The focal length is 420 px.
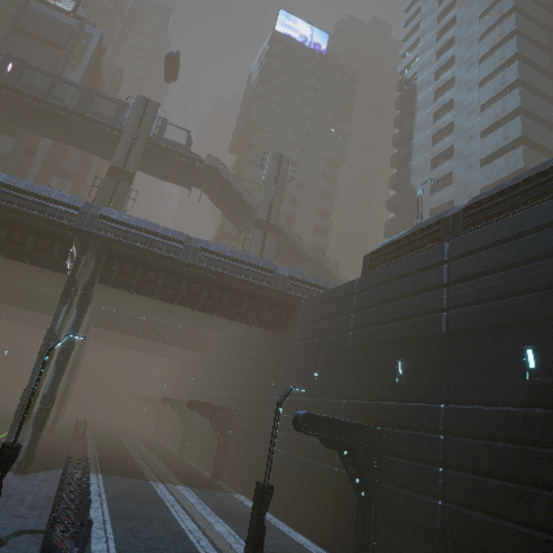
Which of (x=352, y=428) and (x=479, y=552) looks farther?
(x=352, y=428)

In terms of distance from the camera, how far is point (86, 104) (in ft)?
124

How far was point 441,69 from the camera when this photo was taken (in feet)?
151

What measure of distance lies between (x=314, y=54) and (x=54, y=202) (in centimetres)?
6045

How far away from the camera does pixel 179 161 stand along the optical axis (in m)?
40.6

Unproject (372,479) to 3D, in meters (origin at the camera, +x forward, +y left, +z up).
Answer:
(15.65, -3.44, -7.26)

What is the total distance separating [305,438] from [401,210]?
31.3 meters

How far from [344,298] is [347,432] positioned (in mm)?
8011

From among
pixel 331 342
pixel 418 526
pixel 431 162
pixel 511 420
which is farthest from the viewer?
pixel 431 162

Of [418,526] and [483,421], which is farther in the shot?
[418,526]

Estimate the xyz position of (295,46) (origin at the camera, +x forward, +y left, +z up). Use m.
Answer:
(67.49, -3.10, 38.60)

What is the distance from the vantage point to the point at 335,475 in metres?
18.5

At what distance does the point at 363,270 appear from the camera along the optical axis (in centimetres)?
2169

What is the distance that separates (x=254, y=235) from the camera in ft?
129

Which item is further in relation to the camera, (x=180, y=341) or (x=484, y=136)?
(x=180, y=341)

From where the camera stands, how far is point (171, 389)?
59.3 meters

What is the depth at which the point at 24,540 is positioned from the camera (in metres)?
12.2

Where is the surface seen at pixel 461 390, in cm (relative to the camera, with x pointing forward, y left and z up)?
(1390, -595, -364)

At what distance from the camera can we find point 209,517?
1949 cm

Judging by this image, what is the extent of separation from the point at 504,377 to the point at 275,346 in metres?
17.5

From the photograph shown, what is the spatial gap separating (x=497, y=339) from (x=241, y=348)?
958 inches

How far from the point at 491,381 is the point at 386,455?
521cm

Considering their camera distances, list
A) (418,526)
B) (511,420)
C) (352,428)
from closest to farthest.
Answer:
1. (511,420)
2. (418,526)
3. (352,428)
